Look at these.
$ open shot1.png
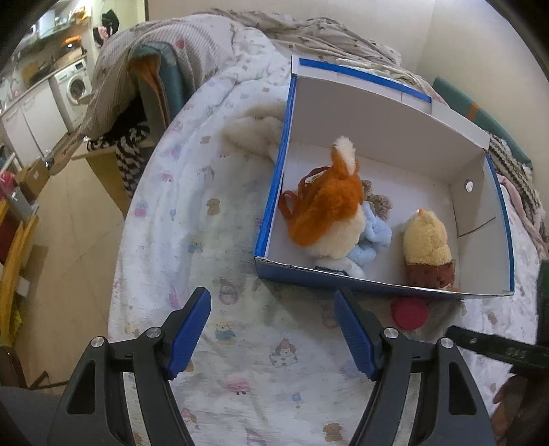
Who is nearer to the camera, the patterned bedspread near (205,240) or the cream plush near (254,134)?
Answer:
Going with the patterned bedspread.
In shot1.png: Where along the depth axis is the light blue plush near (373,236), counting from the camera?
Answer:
9 in or so.
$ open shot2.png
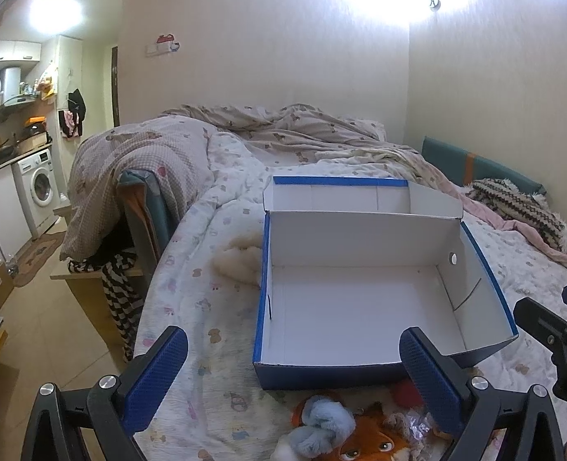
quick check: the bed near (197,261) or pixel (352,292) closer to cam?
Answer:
Looks like pixel (352,292).
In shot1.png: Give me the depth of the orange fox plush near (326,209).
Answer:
7 in.
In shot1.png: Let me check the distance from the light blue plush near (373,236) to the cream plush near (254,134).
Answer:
Approximately 10 in.
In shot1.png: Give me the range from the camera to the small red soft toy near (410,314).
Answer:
About 8 in.
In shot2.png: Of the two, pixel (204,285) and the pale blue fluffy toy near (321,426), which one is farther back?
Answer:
Pixel (204,285) sits farther back.
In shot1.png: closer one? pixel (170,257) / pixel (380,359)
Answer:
It looks like pixel (380,359) is nearer.
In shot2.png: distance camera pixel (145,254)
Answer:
Depth: 21 in.
